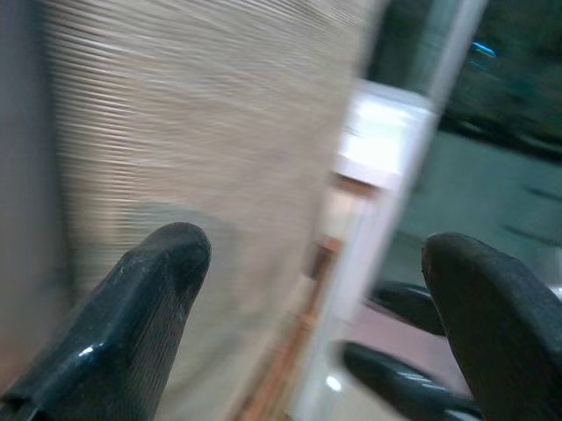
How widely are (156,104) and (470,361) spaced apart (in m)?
0.110

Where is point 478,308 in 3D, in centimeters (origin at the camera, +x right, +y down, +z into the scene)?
(4.0, 2.0, 7.5)

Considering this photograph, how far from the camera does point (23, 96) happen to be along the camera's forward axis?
109 millimetres

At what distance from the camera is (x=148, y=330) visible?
0.212 ft

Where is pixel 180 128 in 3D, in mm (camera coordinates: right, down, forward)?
(-38, -30, 123)

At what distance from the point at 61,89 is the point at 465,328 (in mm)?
129

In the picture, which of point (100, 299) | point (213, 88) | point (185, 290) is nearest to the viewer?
point (100, 299)

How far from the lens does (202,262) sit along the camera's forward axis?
94 millimetres

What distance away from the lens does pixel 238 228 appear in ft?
0.625

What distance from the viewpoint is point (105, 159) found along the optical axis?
11.4 cm

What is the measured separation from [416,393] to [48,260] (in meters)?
0.180

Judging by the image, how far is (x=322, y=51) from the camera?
0.227m

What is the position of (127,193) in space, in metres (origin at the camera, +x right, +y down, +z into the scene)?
(-0.055, -0.007, 0.119)

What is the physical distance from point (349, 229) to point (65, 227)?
604 mm

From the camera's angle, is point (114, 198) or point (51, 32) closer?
point (51, 32)

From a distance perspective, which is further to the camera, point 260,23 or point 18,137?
point 260,23

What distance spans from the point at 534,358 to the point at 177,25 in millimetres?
120

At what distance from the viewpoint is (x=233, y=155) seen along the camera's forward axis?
0.538ft

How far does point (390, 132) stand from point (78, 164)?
0.885 meters

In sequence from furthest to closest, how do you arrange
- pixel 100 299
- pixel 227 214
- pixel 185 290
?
pixel 227 214
pixel 185 290
pixel 100 299

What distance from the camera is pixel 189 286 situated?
0.284 ft

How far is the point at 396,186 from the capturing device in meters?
0.630

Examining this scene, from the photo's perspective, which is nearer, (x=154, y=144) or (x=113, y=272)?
(x=113, y=272)
